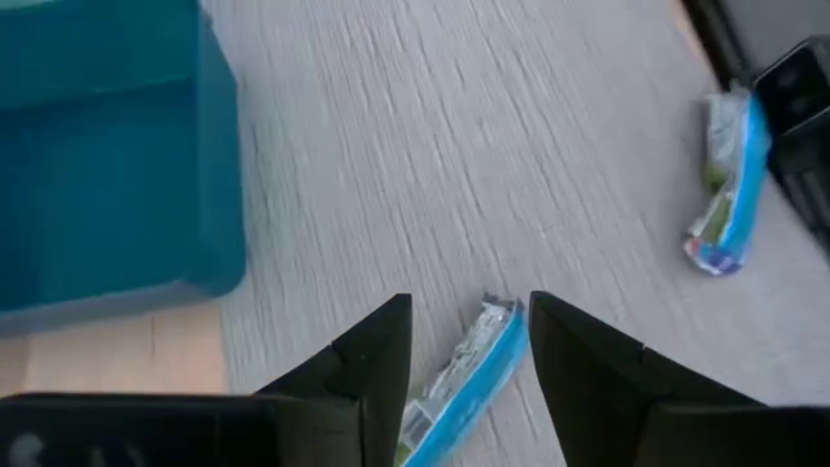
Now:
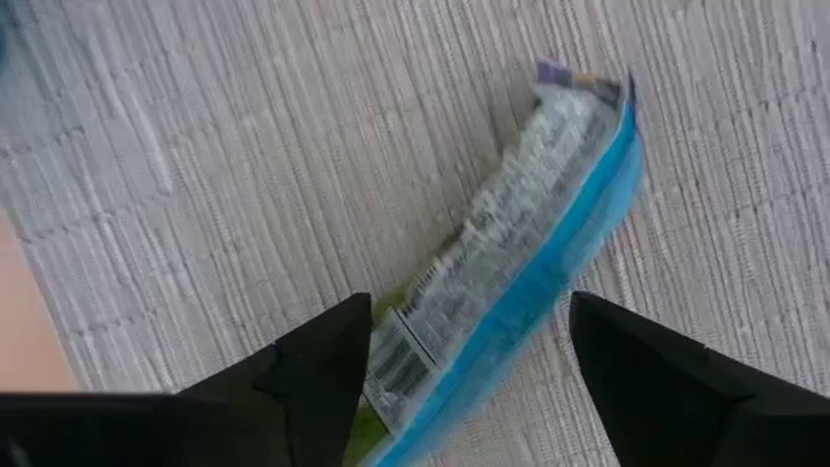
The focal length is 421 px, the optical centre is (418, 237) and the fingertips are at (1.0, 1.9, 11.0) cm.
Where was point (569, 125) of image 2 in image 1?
[494, 318]
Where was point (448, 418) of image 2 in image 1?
[440, 451]
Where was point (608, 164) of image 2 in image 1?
[509, 334]
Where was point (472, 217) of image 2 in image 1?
[455, 354]
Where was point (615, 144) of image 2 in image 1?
[514, 327]
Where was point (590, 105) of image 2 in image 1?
[503, 311]
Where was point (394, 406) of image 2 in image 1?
[413, 445]
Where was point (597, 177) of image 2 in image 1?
[507, 339]
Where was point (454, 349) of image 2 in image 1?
[444, 414]
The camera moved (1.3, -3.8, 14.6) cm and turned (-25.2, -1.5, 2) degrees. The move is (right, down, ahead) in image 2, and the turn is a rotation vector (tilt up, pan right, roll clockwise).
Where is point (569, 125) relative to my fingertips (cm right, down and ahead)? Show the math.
Same point in image 1: (494, 318)
Lens distortion: small
Corrected for the turn = (494, 318) rotated by (25.2, 1.5, -2) degrees = (506, 127)
Shift in x = 506 − 569 = -63 px
Pixels from centre = 506 − 418 = 88 px
Depth = (focal length × move right − pixels from centre × move ahead) / shift = (421 × 1.3 − 88 × 14.6) / (-63) = (547.3 − 1284.8) / (-63) = -737.5 / (-63) = 11.7 cm
Right of the camera = (x − centre x) × depth / focal length = (569 − 418) × 11.7 / 421 = 4.2 cm
Down from the camera = (y − centre y) × depth / focal length = (125 − 237) × 11.7 / 421 = -3.1 cm
Offset = (right, down, depth) − fingertips = (4.2, -3.1, 11.7) − (1.0, 1.9, 11.0) = (3.2, -5.0, 0.7) cm
Would the fingertips close on that exact spot? no
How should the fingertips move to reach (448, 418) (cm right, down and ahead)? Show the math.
Same point in image 1: (440, 451)
Lens distortion: small
Corrected for the turn = (440, 451) rotated by (25.2, 1.5, -2) degrees = (452, 249)
Shift in y = 249 − 418 = -169 px
Pixels from centre = 249 − 237 = 12 px
Depth = (focal length × move down − pixels from centre × move ahead) / shift = (421 × (-3.8) − 12 × 14.6) / (-169) = (-1599.8 − 175.2) / (-169) = -1775 / (-169) = 10.5 cm
Right of the camera = (x − centre x) × depth / focal length = (448 − 418) × 10.5 / 421 = 0.7 cm
Down from the camera = (y − centre y) × depth / focal length = (418 − 237) × 10.5 / 421 = 4.5 cm
Offset = (right, down, depth) − fingertips = (0.7, 4.5, 10.5) − (1.0, 1.9, 11.0) = (-0.3, 2.6, -0.5) cm
Would the fingertips close on that exact spot? no
